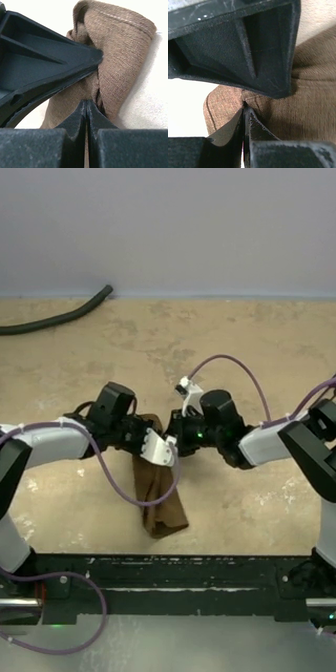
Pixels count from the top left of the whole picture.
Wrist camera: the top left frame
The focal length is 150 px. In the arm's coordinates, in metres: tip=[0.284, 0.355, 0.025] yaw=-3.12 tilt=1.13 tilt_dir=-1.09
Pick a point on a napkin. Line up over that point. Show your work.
Napkin: pixel (122, 52)
Going straight down, the gripper lands at: (86, 102)
Offset right in the picture ~ 0.047 m
Offset up in the picture ~ 0.039 m
Picture right, in the arm's axes = (cos(yaw), sin(yaw)) = (cos(-3.12), sin(-3.12)) = (-1.000, -0.022)
Picture up, in the arm's axes = (-sin(yaw), cos(yaw)) = (0.022, -1.000)
Move = offset right * picture right + offset up * picture up = 0.047 * (-1.000, -0.022) + 0.039 * (0.022, -1.000) = (-0.046, -0.040) m
Goal = tip + move = (0.284, 0.355) + (-0.046, -0.040) = (0.238, 0.315) m
Distance to move = sqrt((-0.046)**2 + (-0.040)**2) = 0.061 m
Already lined up (within 0.02 m)? 0.061 >= 0.02, so no
